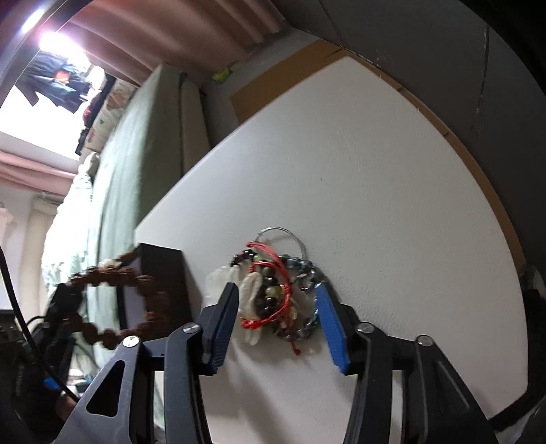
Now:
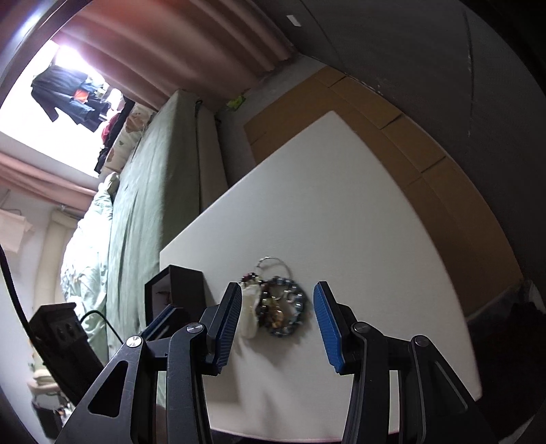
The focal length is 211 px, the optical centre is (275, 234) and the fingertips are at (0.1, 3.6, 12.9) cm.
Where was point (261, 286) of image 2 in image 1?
[264, 269]
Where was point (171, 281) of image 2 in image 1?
[141, 262]
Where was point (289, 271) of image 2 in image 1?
[305, 246]
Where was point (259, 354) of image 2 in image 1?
[255, 351]
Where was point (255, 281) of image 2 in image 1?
[254, 262]
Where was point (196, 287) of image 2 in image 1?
[173, 268]
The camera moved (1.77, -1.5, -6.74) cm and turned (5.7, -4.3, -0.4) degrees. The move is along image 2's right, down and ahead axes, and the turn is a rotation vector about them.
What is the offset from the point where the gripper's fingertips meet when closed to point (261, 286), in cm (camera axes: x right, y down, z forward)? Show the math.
Same point in image 1: (264, 269)
Lens distortion: small
Corrected for the turn = (264, 269) rotated by (-5.7, 4.3, 0.4) degrees = (279, 291)
Parallax in x = 279 − 261 = 18 px
Pixels from centre = 279 − 275 = 4 px
Depth = (focal length × move right − pixels from centre × move ahead) / parallax = (211 × 1.77 − 4 × (-6.74)) / 18 = (373.47 − (-26.96)) / 18 = 400.43 / 18 = 22.2 cm
Right of the camera = (x − centre x) × depth / focal length = (261 − 275) × 22.2 / 211 = -1.5 cm
Down from the camera = (y − centre y) × depth / focal length = (286 − 234) × 22.2 / 211 = 5.5 cm
From the fingertips = (right, down, depth) − fingertips = (-1.5, 5.5, 22.2) − (0.1, 3.6, 12.9) = (-1.6, 1.9, 9.3) cm
Between the fingers? no
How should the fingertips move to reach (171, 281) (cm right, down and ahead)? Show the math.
Same point in image 1: (141, 262)
Lens distortion: too large to triangulate
Estimated depth ≈ 25.5 cm
Right of the camera ≈ -14.1 cm
Down from the camera ≈ 6.4 cm
From the fingertips = (right, down, depth) − fingertips = (-14.1, 6.4, 25.5) − (0.1, 3.6, 12.9) = (-14.2, 2.8, 12.6) cm
Between the fingers? no
